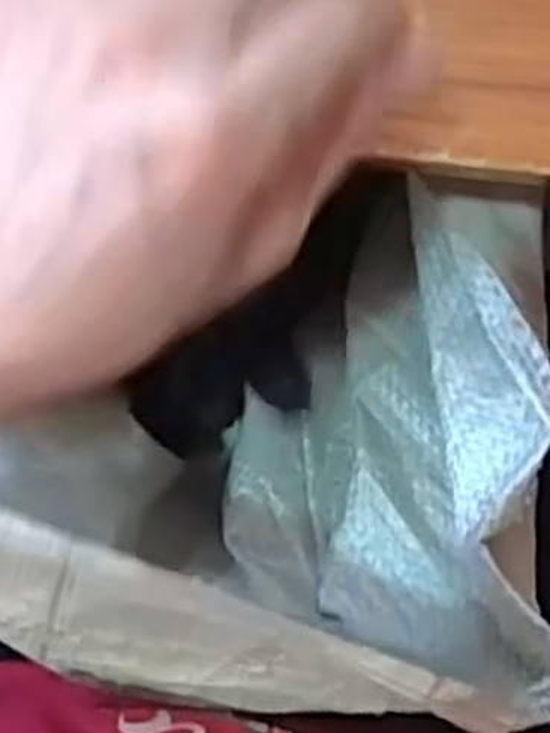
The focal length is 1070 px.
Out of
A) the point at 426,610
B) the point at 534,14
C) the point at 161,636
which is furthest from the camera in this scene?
the point at 426,610

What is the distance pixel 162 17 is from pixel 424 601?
26.6 centimetres

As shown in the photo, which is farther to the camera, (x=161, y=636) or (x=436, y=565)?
(x=436, y=565)

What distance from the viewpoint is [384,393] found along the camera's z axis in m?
0.437

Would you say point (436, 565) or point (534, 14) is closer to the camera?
point (534, 14)

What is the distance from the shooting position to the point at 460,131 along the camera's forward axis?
0.288m

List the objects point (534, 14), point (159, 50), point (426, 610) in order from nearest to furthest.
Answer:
point (159, 50) → point (534, 14) → point (426, 610)

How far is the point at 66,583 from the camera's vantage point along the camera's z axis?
31.0 cm

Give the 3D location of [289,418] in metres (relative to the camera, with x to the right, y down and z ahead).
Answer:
(0.007, 0.021, 0.460)

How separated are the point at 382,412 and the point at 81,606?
160 mm

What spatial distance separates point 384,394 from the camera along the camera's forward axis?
1.435ft

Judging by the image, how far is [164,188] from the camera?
0.183 meters

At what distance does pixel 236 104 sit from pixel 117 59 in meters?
0.021

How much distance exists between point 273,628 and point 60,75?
18.2 cm

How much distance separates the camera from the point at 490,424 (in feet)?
1.200

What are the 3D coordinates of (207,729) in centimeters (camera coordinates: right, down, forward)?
(-1.8, 10.2, 32.4)

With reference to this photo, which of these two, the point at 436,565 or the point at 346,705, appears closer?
the point at 346,705

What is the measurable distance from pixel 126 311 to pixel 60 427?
20.3 centimetres

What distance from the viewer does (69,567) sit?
0.306m

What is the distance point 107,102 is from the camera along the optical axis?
0.181 m

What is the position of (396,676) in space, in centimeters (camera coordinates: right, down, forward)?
(3.5, 8.6, 31.0)

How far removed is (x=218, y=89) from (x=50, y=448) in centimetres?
23.2

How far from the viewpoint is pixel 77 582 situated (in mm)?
308
